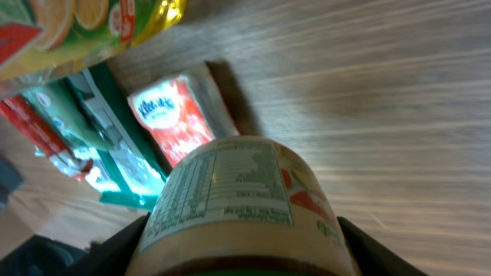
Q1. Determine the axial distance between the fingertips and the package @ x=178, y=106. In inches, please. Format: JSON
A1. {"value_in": 2.4}

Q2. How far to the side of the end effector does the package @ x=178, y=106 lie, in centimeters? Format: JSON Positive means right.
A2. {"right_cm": -3.6}

